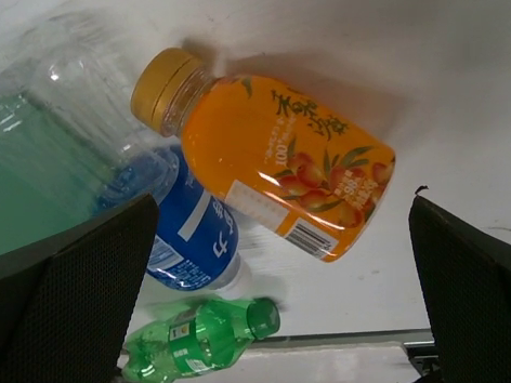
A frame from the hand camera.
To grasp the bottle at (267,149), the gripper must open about 6 centimetres.
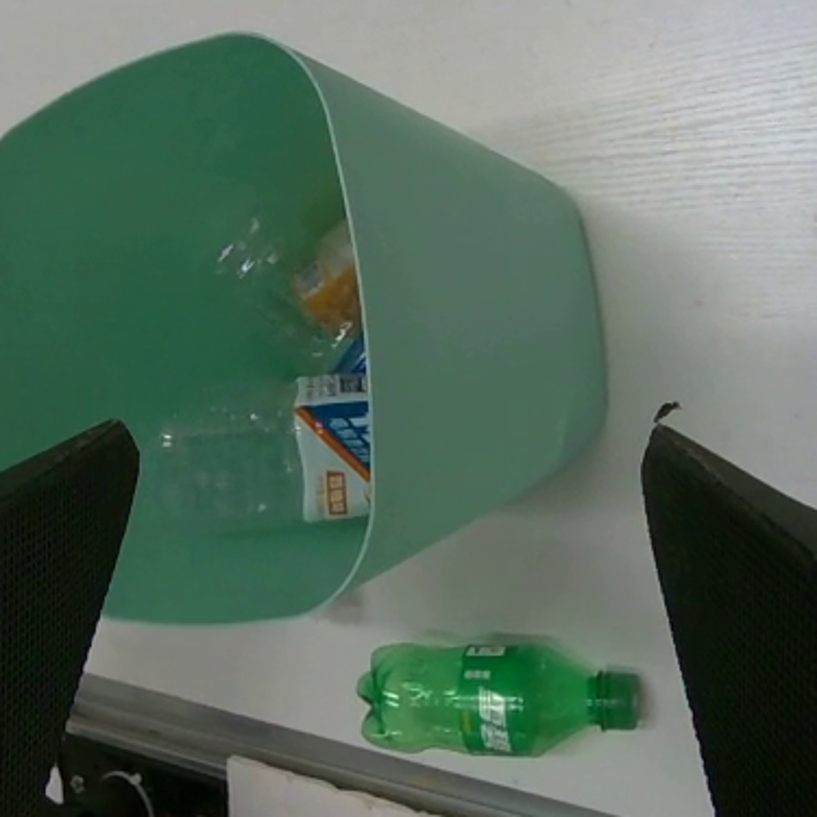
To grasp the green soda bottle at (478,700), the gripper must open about 6 centimetres.
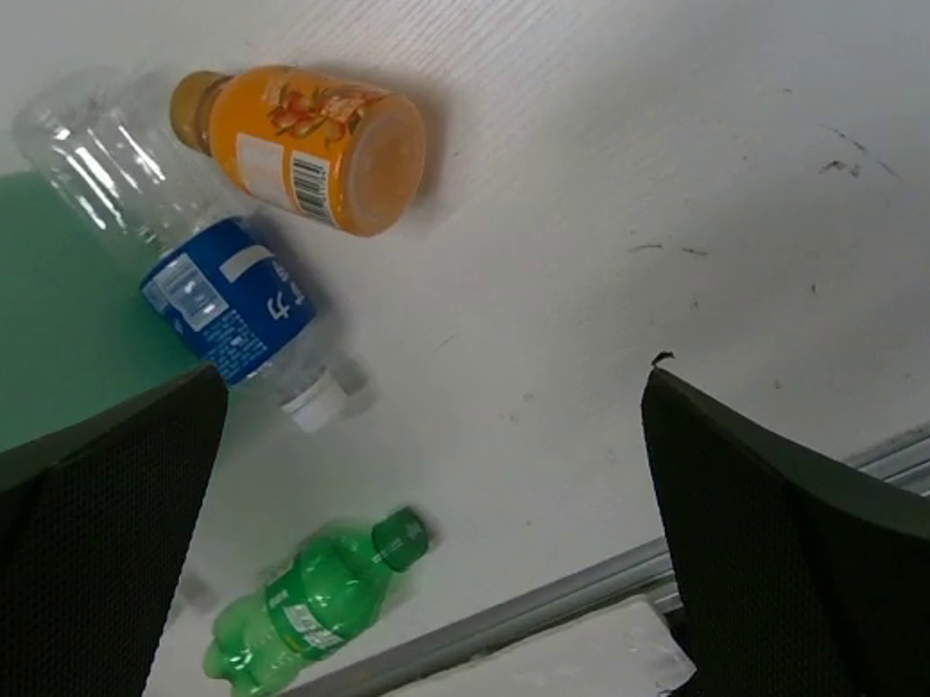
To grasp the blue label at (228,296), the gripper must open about 6 centimetres.
